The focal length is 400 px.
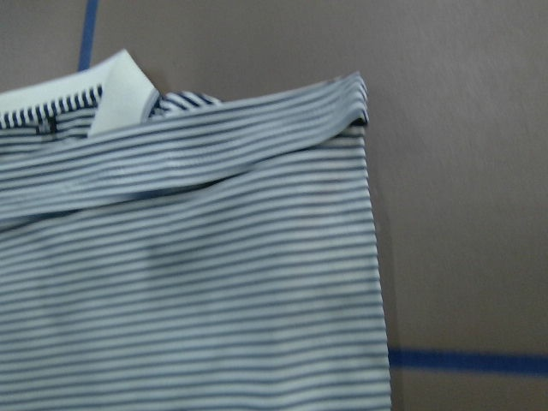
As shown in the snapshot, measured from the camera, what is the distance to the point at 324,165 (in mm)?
219

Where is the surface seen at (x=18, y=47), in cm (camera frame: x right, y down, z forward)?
(-20.1, -12.3, 30.8)

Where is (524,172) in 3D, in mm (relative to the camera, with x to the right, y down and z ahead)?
(130, -17, 205)

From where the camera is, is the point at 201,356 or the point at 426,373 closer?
the point at 426,373

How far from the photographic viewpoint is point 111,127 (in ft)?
0.865

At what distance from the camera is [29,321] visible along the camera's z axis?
250 mm

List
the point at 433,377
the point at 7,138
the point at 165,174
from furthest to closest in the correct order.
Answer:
the point at 7,138 > the point at 165,174 > the point at 433,377

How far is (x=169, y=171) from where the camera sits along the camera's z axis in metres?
0.244

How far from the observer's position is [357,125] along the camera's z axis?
0.726 feet

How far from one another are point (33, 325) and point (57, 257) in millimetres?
44

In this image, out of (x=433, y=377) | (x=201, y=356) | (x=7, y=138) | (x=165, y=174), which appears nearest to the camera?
(x=433, y=377)

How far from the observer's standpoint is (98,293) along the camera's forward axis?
243 millimetres

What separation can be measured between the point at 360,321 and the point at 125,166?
17.0cm

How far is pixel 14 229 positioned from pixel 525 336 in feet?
1.025

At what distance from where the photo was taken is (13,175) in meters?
0.276

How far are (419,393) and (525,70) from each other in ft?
0.592

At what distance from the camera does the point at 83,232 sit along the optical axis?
0.254 metres

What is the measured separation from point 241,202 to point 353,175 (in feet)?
0.210

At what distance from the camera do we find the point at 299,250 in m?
0.214

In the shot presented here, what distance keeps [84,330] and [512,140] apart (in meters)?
0.267

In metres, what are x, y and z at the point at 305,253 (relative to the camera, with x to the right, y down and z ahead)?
(0.016, 0.027, 0.213)

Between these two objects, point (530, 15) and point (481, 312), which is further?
point (530, 15)

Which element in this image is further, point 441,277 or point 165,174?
point 165,174
